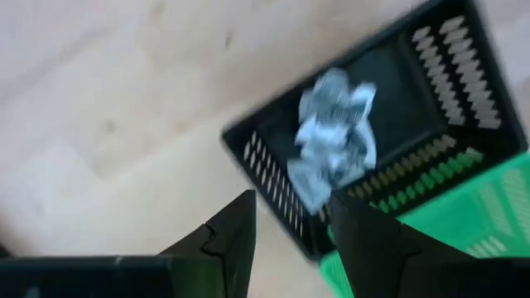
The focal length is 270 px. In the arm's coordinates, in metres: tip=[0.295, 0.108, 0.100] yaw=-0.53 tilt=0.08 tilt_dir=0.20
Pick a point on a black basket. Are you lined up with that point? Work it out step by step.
Black basket: at (448, 131)
Going straight down, the gripper lands at: (273, 139)
Error right in the picture ≈ 0.130 m
Error up in the picture ≈ 0.006 m
Picture right, in the arm's axes = (cos(yaw), sin(yaw)) = (cos(-0.53), sin(-0.53)) = (0.863, -0.506)
Picture up, in the arm's axes = (-sin(yaw), cos(yaw)) = (0.506, 0.863)
Move = error right * picture right + error up * picture up = 0.130 * (0.863, -0.506) + 0.006 * (0.506, 0.863) = (0.115, -0.061) m
Target = tip + move = (0.295, 0.108) + (0.115, -0.061) = (0.410, 0.047) m
Distance to move = sqrt(0.115^2 + (-0.061)^2) = 0.130 m
Lined up (within 0.02 m)? 0.130 >= 0.02, so no
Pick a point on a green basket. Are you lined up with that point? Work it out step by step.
Green basket: at (484, 228)
Going straight down, the gripper lands at: (273, 139)
Error right in the picture ≈ 0.184 m
Error up in the picture ≈ -0.083 m
Picture right, in the arm's axes = (cos(yaw), sin(yaw)) = (cos(-0.53), sin(-0.53)) = (0.863, -0.506)
Picture up, in the arm's axes = (-sin(yaw), cos(yaw)) = (0.506, 0.863)
Move = error right * picture right + error up * picture up = 0.184 * (0.863, -0.506) + (-0.083) * (0.506, 0.863) = (0.117, -0.165) m
Target = tip + move = (0.295, 0.108) + (0.117, -0.165) = (0.412, -0.057) m
Distance to move = sqrt(0.117^2 + (-0.165)^2) = 0.202 m
Lined up (within 0.02 m)? 0.202 >= 0.02, so no
